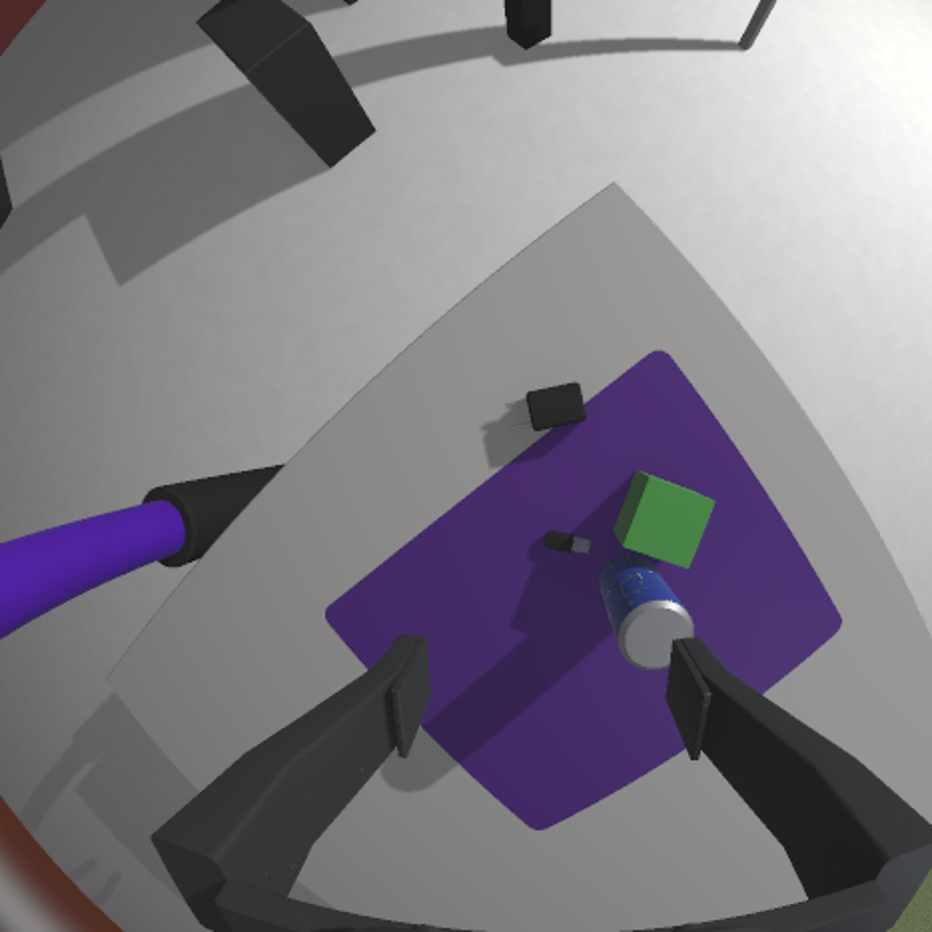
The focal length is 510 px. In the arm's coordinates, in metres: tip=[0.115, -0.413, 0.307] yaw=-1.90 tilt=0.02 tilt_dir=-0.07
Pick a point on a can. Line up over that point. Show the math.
Can: at (643, 611)
Spot straight below the gripper: (546, 511)
Gap right in the image ≈ 0.063 m
Gap up in the image ≈ -0.043 m
Image right, in the arm's axes = (cos(yaw), sin(yaw)) = (cos(-1.90), sin(-1.90)) = (-0.323, -0.946)
Image up, in the arm's axes = (-sin(yaw), cos(yaw)) = (0.946, -0.323)
Move = gap right × image right + gap up × image up = 0.063 × (-0.323, -0.946) + (-0.043) × (0.946, -0.323) = (-0.061, -0.046) m
Goal = tip + move = (0.115, -0.413) + (-0.061, -0.046) = (0.054, -0.459) m
Length of the move = √((-0.061)² + (-0.046)²) = 0.076 m
Already lined up (within 0.02 m)? 0.076 ≥ 0.02, so no
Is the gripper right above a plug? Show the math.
Plug: at (565, 541)
Spot straight below the gripper: (546, 511)
Gap right in the image ≈ 0.017 m
Gap up in the image ≈ -0.024 m
Image right, in the arm's axes = (cos(yaw), sin(yaw)) = (cos(-1.90), sin(-1.90)) = (-0.323, -0.946)
Image up, in the arm's axes = (-sin(yaw), cos(yaw)) = (0.946, -0.323)
Move = gap right × image right + gap up × image up = 0.017 × (-0.323, -0.946) + (-0.024) × (0.946, -0.323) = (-0.028, -0.008) m
Goal = tip + move = (0.115, -0.413) + (-0.028, -0.008) = (0.087, -0.421) m
Length of the move = √((-0.028)² + (-0.008)²) = 0.029 m
Lined up (within 0.02 m)? 0.029 ≥ 0.02, so no
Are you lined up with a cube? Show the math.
Cube: at (663, 519)
Spot straight below the gripper: (546, 511)
Gap right in the image ≈ 0.091 m
Gap up in the image ≈ 0.005 m
Image right, in the arm's axes = (cos(yaw), sin(yaw)) = (cos(-1.90), sin(-1.90)) = (-0.323, -0.946)
Image up, in the arm's axes = (-sin(yaw), cos(yaw)) = (0.946, -0.323)
Move = gap right × image right + gap up × image up = 0.091 × (-0.323, -0.946) + 0.005 × (0.946, -0.323) = (-0.025, -0.088) m
Goal = tip + move = (0.115, -0.413) + (-0.025, -0.088) = (0.090, -0.501) m
Length of the move = √((-0.025)² + (-0.088)²) = 0.091 m
Lined up (within 0.02 m)? 0.091 ≥ 0.02, so no
